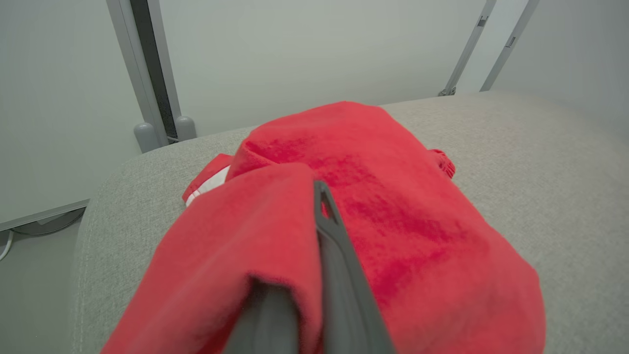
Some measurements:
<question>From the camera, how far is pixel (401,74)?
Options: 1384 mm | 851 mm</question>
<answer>851 mm</answer>
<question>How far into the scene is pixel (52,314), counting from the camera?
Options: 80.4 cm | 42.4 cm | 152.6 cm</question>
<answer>42.4 cm</answer>
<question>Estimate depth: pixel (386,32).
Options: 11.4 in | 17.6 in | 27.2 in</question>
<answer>27.2 in</answer>
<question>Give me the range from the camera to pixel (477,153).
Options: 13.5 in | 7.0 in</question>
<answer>13.5 in</answer>
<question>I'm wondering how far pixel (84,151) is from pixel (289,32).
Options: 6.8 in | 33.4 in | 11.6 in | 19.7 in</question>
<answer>19.7 in</answer>
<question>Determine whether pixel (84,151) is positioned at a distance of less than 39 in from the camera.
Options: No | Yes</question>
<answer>Yes</answer>
